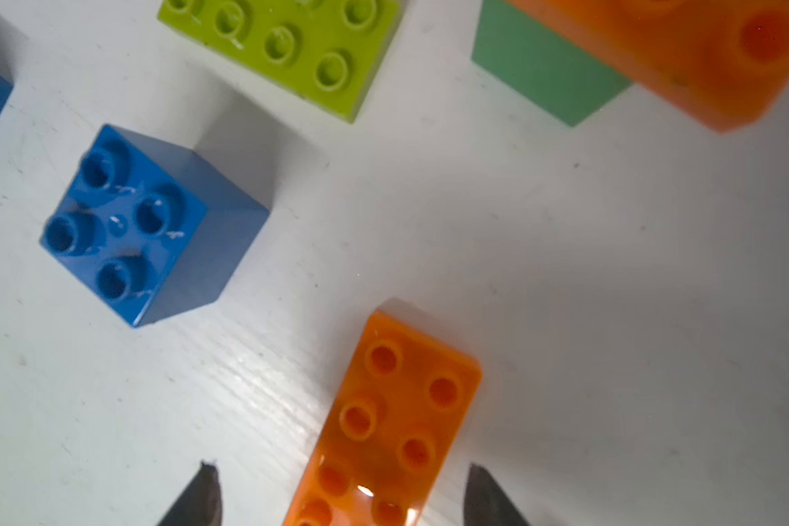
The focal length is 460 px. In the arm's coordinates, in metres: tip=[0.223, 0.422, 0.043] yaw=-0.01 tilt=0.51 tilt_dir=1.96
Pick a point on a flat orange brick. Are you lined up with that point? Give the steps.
Flat orange brick: at (381, 452)
Going straight down, the gripper lands at: (354, 444)
Offset right in the image ≈ 0.007 m
Offset up in the image ≈ -0.002 m
Image right, in the arm's axes = (cos(yaw), sin(yaw)) = (cos(-0.01), sin(-0.01)) = (1.000, -0.010)
Image up, in the arm's axes = (-sin(yaw), cos(yaw)) = (0.010, 1.000)
Move = offset right × image right + offset up × image up = 0.007 × (1.000, -0.010) + (-0.002) × (0.010, 1.000) = (0.007, -0.002) m
Target = tip + move = (0.223, 0.422) + (0.007, -0.002) = (0.230, 0.420) m
Distance to move = √(0.007² + (-0.002)²) = 0.007 m
Lined up (within 0.02 m)? 0.007 < 0.02, so yes
